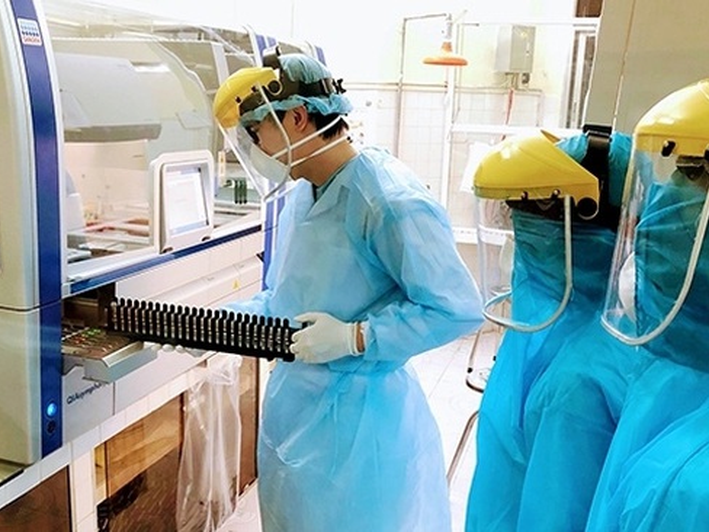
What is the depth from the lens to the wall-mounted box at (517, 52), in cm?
416.0
